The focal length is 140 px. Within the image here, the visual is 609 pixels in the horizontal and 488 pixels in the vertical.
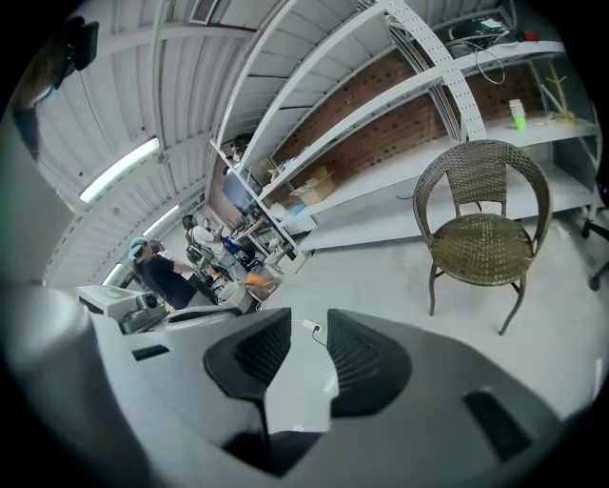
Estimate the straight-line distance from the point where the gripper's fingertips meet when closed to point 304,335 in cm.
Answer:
111.8

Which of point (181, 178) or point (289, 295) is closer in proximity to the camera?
point (289, 295)

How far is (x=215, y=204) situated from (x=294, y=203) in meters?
3.859

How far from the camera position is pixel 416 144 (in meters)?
0.948

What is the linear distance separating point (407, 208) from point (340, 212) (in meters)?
0.946

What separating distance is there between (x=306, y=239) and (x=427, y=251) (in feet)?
4.836

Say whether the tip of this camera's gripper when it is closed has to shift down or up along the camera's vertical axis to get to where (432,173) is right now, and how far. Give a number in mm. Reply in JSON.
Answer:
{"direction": "up", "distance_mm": 359}

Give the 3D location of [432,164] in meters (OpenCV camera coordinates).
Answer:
(0.561, -0.351, 0.487)

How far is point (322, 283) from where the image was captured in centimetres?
139.1

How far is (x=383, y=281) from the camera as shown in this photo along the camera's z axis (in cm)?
97.2

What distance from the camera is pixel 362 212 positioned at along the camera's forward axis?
1646 mm

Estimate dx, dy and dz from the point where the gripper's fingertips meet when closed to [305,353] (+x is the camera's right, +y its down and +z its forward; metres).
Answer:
(-0.016, 0.728, 0.750)

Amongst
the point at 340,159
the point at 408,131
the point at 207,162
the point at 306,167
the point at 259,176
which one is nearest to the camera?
the point at 408,131

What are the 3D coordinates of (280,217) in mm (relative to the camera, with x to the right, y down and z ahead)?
(-353, -289, 1716)

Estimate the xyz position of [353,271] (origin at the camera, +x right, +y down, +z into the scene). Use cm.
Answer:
(40.1, 26.9, 125.5)

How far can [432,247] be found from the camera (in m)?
0.480

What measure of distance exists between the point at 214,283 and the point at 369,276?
4020 millimetres

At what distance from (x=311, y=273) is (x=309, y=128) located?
1.661 m

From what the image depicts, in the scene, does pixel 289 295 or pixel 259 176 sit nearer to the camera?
pixel 289 295

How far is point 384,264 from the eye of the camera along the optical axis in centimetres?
108.3

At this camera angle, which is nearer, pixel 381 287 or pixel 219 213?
pixel 381 287

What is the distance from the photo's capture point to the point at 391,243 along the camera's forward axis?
1.210 m

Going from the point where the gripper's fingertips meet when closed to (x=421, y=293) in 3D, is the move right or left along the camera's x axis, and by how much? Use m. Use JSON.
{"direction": "right", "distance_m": 0.684}

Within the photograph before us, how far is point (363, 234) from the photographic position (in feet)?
4.241

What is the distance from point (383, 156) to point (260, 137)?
3.838 feet

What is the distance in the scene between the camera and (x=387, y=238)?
3.460 ft

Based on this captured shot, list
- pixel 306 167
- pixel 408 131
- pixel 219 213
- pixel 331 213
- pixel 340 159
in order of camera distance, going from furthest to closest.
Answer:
pixel 219 213 → pixel 331 213 → pixel 306 167 → pixel 340 159 → pixel 408 131
